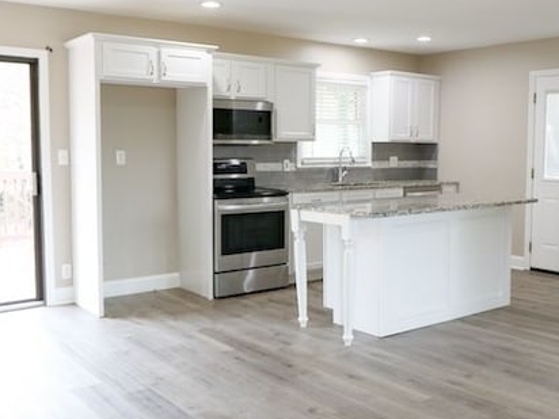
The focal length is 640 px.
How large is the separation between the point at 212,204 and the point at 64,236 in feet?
4.13

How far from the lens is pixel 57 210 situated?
5553mm

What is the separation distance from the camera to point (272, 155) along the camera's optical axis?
263 inches

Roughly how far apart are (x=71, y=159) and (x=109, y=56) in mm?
980

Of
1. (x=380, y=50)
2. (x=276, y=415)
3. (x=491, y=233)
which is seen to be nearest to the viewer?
(x=276, y=415)

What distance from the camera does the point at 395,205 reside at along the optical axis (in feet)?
15.4

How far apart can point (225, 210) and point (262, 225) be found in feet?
1.42

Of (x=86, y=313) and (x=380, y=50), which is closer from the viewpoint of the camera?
(x=86, y=313)

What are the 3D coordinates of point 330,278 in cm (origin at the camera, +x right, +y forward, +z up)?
(40, 500, -54)

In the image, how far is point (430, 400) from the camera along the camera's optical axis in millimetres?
3420

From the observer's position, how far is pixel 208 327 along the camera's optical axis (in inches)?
193

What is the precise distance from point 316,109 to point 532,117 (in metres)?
2.36

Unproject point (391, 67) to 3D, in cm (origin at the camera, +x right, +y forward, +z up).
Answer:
(137, 775, 175)

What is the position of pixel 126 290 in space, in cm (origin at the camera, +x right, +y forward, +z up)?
(-138, 600, -74)

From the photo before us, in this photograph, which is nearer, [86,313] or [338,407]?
[338,407]

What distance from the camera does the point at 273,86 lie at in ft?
20.5

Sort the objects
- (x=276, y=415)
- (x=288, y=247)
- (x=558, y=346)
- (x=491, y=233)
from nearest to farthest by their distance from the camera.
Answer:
(x=276, y=415), (x=558, y=346), (x=491, y=233), (x=288, y=247)

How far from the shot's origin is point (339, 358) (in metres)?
4.11

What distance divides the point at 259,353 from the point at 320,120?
3.50 meters

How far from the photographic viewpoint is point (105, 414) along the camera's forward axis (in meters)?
3.37

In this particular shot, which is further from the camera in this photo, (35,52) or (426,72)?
(426,72)

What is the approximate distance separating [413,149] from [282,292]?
3031 millimetres

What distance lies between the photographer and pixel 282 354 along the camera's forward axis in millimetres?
4223
